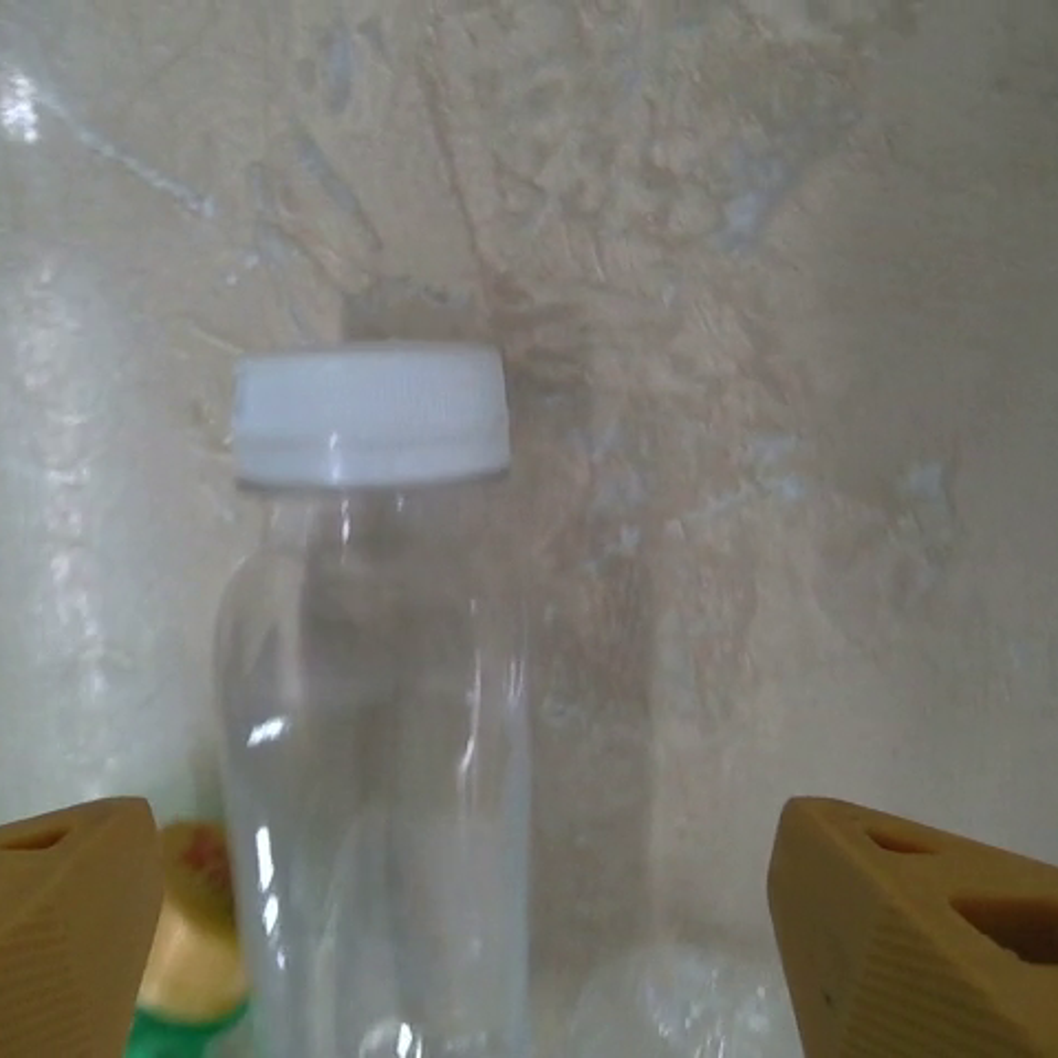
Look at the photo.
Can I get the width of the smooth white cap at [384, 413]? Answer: 18 millimetres
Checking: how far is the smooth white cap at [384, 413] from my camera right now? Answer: 110 millimetres
